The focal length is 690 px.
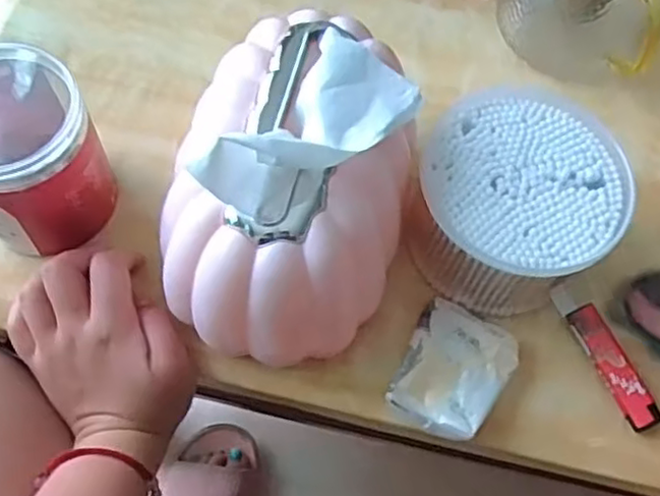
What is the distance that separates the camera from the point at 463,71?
0.518 meters

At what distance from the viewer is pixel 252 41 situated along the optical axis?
0.396m

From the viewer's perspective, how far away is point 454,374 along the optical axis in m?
0.403

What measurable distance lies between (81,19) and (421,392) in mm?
372

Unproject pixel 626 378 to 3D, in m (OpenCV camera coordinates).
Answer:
(0.178, 0.078, 0.413)

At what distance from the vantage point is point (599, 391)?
16.49 inches

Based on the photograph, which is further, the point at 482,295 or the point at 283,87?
the point at 482,295

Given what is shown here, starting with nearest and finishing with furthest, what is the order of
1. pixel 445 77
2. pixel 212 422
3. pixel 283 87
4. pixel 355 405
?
pixel 283 87 < pixel 355 405 < pixel 445 77 < pixel 212 422

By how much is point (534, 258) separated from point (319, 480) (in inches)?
21.06

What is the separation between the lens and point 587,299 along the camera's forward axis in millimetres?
439

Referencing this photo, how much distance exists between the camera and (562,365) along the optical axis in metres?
0.425

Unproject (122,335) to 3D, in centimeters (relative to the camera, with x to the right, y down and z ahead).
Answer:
(-11.7, 4.9, 38.9)

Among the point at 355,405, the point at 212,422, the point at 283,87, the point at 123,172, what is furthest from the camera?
the point at 212,422

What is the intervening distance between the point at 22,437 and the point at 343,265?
21.2cm

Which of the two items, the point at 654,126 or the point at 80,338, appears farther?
the point at 654,126

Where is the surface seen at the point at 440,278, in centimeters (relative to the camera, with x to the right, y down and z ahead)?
(7.0, 1.9, 43.7)

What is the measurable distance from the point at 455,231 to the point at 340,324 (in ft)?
0.266

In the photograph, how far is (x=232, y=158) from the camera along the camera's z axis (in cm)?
31.8

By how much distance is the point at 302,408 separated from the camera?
426mm

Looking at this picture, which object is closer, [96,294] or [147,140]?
[96,294]

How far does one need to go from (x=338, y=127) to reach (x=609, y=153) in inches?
6.75

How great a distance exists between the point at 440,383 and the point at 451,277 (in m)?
0.072

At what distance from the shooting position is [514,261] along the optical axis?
374 millimetres
